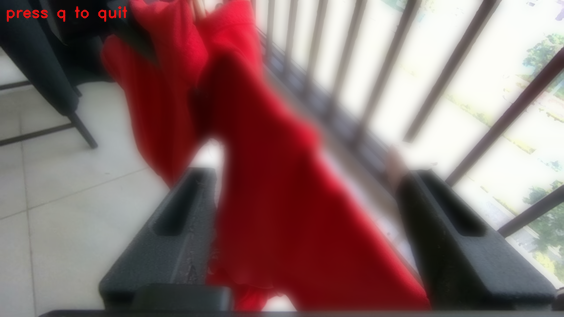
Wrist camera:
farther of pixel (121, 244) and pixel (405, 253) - pixel (121, 244)
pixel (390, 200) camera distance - 81.5 cm
